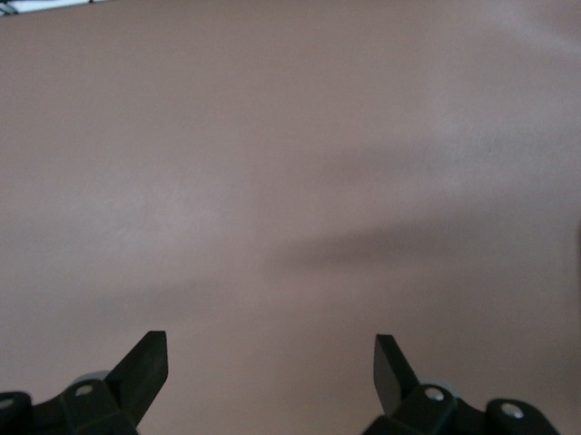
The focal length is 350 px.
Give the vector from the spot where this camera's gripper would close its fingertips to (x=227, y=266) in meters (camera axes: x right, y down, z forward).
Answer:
(-0.055, -0.017, 0.187)

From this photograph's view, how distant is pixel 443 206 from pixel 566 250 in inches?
5.25

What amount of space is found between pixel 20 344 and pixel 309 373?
0.30m

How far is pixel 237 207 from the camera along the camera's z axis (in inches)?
13.64

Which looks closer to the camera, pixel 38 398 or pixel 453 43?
pixel 453 43

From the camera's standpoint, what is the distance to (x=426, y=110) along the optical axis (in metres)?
0.34

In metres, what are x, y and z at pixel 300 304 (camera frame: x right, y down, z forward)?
(0.007, 0.083, 0.355)

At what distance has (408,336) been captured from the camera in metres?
0.36

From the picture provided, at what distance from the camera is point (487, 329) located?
1.170 ft

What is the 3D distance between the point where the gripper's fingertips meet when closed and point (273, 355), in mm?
209

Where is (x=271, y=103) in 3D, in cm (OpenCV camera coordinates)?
(-2.1, -11.4, 33.9)

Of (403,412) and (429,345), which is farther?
(429,345)

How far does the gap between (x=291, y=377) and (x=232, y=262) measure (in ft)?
0.44

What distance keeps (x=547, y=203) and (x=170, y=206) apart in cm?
37.4

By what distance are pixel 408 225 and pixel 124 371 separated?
11.47 inches

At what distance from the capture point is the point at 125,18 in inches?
13.10

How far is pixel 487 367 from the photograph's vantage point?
36.0 centimetres

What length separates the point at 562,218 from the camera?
0.35 meters

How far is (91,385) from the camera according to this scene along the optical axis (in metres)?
0.11

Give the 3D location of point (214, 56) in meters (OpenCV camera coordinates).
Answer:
(-0.075, -0.158, 0.336)

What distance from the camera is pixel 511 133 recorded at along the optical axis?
1.120 feet

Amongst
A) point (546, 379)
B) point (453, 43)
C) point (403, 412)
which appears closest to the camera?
point (403, 412)

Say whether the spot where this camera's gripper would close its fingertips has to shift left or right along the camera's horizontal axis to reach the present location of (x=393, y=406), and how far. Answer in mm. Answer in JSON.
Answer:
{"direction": "right", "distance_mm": 45}

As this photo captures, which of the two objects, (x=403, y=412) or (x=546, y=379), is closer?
(x=403, y=412)

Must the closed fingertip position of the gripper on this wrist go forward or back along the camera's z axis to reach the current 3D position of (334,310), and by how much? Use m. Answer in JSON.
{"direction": "forward", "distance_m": 0.191}

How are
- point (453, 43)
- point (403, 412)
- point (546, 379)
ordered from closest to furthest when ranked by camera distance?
1. point (403, 412)
2. point (453, 43)
3. point (546, 379)

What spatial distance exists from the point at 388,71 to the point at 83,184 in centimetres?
31.7
